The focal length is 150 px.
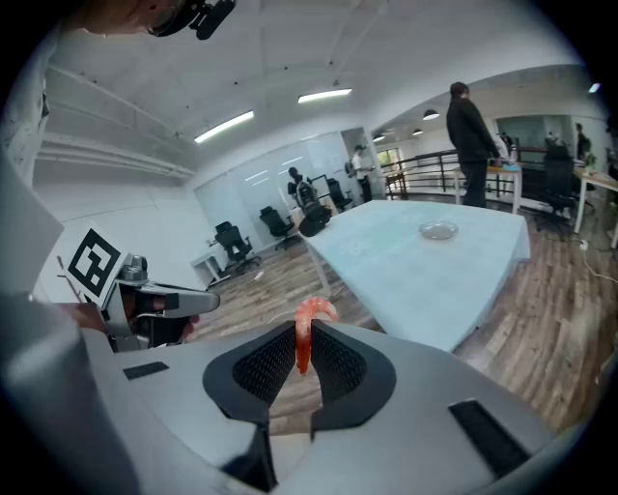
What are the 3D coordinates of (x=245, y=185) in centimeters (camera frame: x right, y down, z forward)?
(-158.2, -161.5, 343.1)

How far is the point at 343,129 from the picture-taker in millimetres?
3422

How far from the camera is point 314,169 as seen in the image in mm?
3680

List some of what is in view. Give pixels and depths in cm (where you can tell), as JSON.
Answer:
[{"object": "pink curled shrimp", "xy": [305, 329]}, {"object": "plate", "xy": [439, 229], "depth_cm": 47.9}, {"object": "standing person", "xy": [472, 134]}]

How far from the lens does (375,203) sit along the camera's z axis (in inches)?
48.29

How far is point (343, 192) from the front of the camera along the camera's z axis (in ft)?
13.172

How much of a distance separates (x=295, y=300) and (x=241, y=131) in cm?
407.8

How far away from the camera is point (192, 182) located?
3.054 m

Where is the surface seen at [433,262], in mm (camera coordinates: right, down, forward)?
(391, 45, 372)

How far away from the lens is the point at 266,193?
3609 mm

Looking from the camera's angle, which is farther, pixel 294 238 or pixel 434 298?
pixel 294 238

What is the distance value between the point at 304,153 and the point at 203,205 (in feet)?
9.903

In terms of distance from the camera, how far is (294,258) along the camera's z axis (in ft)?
8.854

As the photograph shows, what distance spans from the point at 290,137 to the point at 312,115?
2.990 feet

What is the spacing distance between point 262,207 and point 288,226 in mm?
1008

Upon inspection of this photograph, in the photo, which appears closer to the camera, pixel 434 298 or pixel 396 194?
pixel 434 298

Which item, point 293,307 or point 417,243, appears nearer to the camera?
point 417,243

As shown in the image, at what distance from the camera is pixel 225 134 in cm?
286.2
